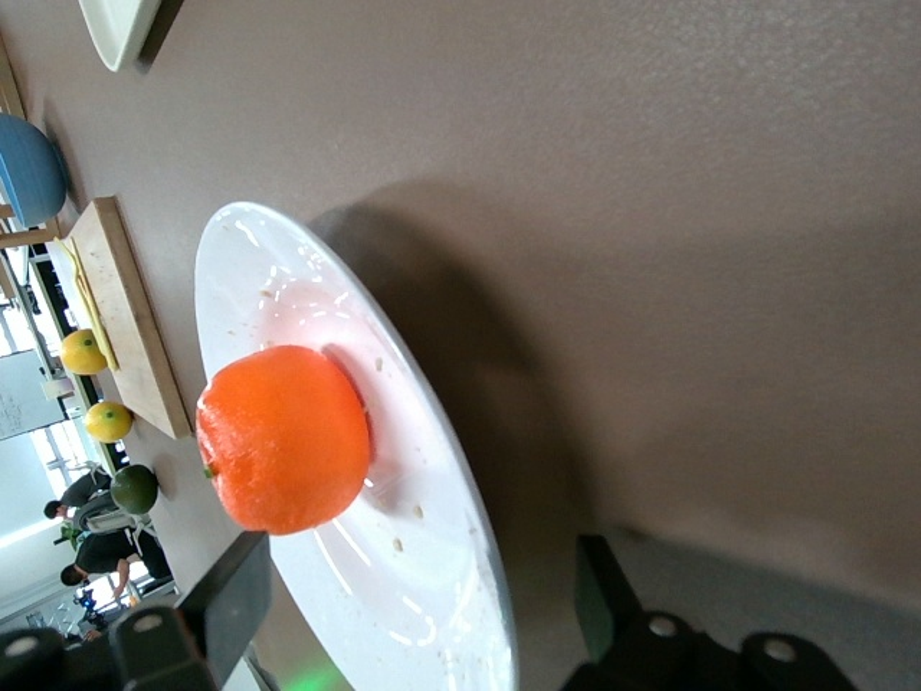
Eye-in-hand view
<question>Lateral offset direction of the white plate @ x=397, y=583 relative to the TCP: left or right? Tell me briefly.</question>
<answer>Hmm, left.</answer>
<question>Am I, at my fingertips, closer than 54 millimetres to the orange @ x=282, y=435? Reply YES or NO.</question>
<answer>NO</answer>
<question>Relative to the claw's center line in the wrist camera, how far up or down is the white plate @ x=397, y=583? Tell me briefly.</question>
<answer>Estimate: 51 millimetres down.</answer>
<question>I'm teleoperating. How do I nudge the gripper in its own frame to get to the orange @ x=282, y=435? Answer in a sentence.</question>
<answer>Shift 52 millimetres left, 25 millimetres up and 35 millimetres forward.</answer>
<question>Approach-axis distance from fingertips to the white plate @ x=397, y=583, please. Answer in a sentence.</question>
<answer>That'd be 72 millimetres.</answer>
